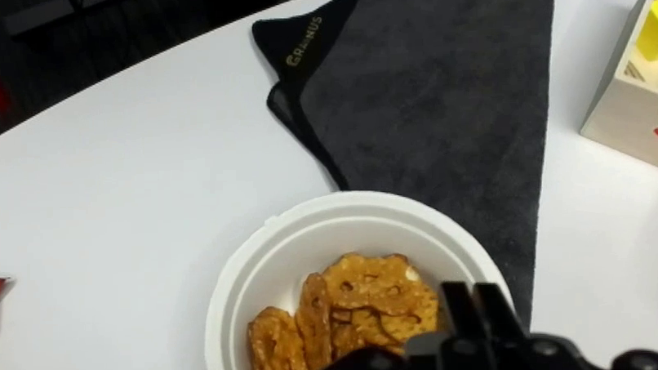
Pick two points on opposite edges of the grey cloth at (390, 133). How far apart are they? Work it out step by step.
Real span ≈ 17.3 cm
Endpoints: (289, 128), (545, 141)
Apparent span = √((545 - 289)² + (141 - 128)²) = 256 px
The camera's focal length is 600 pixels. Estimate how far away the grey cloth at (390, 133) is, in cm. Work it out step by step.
Depth = focal length × real span / apparent span = 600 × 17.3 / 256 = 40.5 cm
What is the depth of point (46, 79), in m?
1.364
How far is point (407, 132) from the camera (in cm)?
40.8
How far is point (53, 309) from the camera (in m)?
0.359
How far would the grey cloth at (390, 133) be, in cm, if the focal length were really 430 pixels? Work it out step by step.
Depth = focal length × real span / apparent span = 430 × 17.3 / 256 = 29.1 cm
